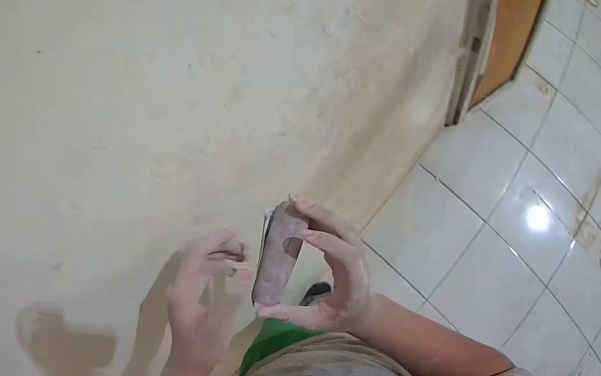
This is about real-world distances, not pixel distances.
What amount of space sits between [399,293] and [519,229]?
1.808ft

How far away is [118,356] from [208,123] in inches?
15.00

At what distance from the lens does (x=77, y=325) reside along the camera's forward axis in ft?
1.005

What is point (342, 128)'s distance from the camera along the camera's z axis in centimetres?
55.9

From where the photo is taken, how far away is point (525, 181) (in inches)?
47.01

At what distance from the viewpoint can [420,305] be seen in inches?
47.75

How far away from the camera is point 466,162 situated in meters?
1.268

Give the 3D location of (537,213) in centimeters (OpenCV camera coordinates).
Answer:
(96.4, 5.1, 117.4)

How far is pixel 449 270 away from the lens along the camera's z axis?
4.031 feet

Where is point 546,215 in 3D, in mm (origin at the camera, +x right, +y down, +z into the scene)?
(1017, 57, 1174)

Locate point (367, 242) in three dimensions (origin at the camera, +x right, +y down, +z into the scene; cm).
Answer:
(26.0, 19.7, 132.2)

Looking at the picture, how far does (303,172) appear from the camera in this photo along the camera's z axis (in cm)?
53.2

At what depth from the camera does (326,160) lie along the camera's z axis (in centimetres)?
57.8

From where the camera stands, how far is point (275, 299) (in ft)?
1.061
